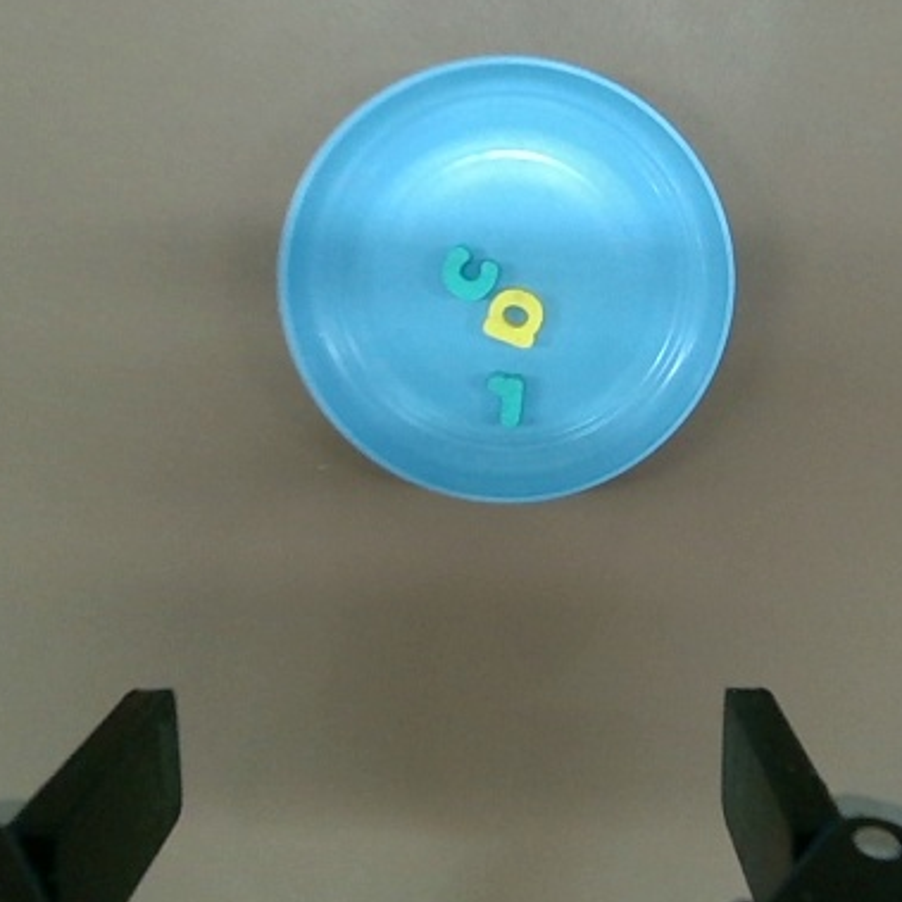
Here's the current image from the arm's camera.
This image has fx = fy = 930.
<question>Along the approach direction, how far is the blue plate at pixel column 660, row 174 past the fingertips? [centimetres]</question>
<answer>The axial distance from the jaws to the blue plate at pixel column 660, row 174 is 25 centimetres.</answer>
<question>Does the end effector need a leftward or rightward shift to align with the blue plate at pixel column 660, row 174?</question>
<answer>To line up with the blue plate at pixel column 660, row 174, the gripper must shift right.</answer>
